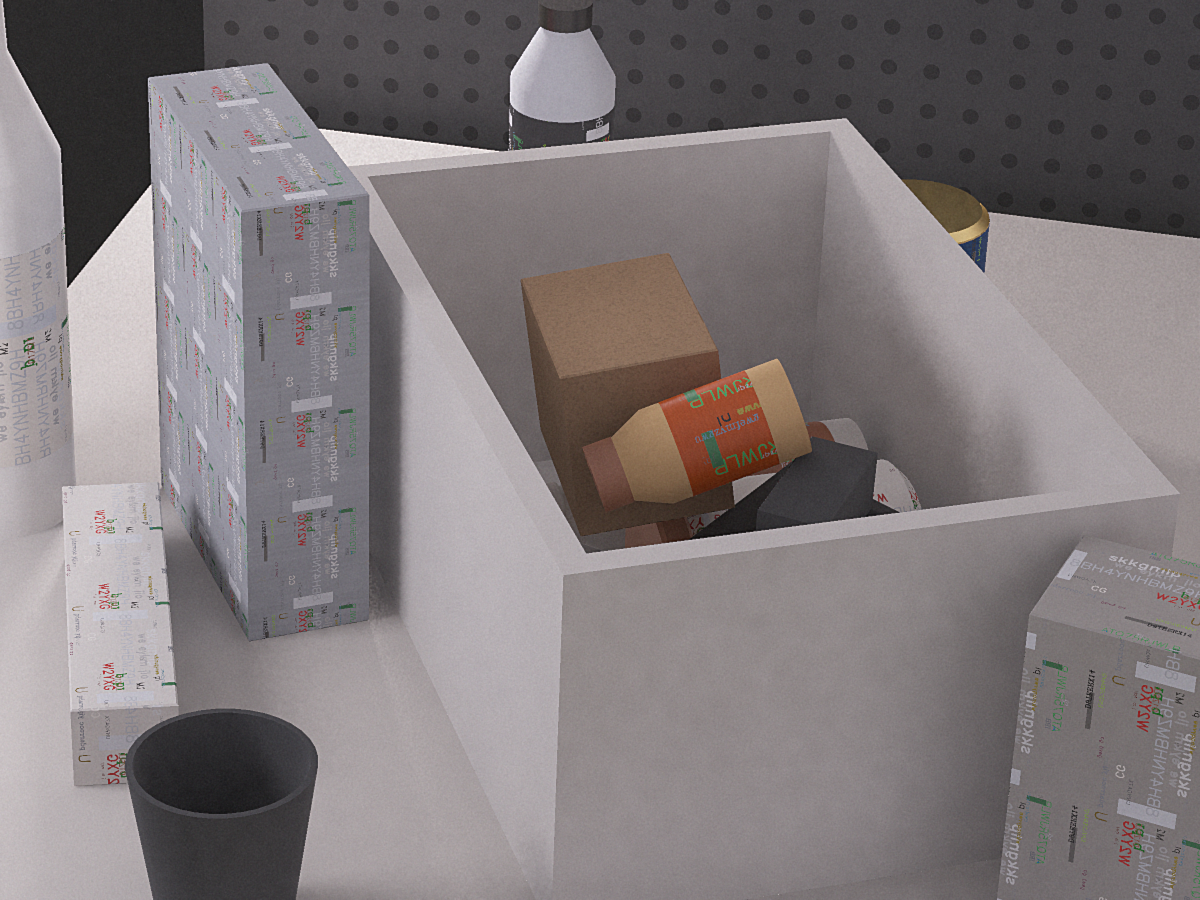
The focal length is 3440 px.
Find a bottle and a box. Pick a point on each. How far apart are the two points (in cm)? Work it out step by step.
Bottle: at (701, 439), depth ≈ 146.0 cm
Box: at (116, 624), depth ≈ 151.5 cm
Difference across the image ≈ 26.9 cm
Depth difference = 151.5 - 146.0 = 5.5 cm
Distance = √(difference across the image² + depth difference²) = √(26.9² + 5.5²) = 27.5 cm
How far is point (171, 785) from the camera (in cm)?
138.7
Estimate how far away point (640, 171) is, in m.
1.67
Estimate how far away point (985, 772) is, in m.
1.43
